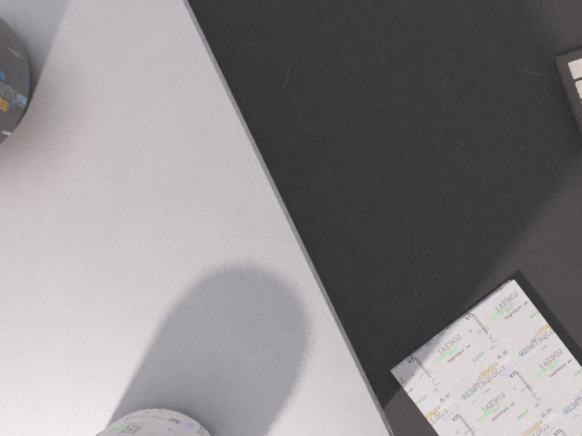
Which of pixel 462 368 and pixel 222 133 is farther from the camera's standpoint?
pixel 462 368

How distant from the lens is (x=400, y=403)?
1064 millimetres

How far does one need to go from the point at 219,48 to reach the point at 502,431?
44.2 centimetres

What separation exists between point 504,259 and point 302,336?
51.7 centimetres

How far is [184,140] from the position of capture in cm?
59.7

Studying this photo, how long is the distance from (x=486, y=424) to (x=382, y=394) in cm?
9.8

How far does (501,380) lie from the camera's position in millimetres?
1041

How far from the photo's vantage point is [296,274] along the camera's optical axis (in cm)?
59.2

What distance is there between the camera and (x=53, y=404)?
0.592m

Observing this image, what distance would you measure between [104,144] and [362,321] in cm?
51.7

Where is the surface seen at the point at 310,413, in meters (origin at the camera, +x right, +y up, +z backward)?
(0.010, -0.101, -0.587)

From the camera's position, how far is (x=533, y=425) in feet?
3.404

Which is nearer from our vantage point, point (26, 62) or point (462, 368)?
point (26, 62)

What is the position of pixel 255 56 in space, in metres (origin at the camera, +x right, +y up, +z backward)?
(-0.033, 0.153, -1.086)

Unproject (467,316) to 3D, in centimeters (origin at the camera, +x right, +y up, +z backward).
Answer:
(16.1, -9.0, -104.5)

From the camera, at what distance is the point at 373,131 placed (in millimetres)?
1079

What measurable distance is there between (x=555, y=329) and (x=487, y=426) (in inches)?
4.39

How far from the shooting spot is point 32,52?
1.975ft

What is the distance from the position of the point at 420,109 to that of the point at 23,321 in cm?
57.2

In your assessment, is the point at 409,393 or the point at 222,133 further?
the point at 409,393

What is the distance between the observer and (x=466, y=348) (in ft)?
3.422
